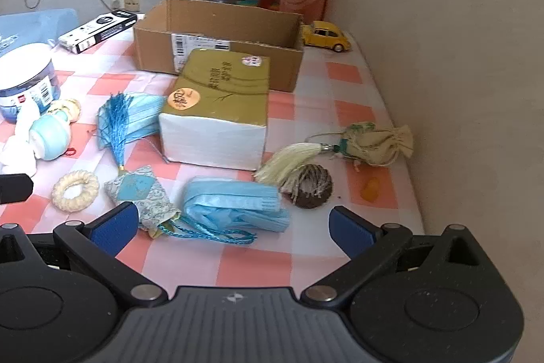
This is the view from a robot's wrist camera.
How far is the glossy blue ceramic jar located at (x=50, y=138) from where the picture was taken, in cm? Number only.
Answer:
25.4
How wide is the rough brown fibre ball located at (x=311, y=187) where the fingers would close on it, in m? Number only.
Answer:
0.036
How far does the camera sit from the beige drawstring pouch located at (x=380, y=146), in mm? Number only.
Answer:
284
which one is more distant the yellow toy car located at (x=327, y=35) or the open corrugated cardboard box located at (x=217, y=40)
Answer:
yellow toy car
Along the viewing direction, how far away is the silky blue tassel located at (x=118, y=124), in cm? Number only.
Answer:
28.4
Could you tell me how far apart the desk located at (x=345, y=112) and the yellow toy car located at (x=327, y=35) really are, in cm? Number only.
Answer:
19.5
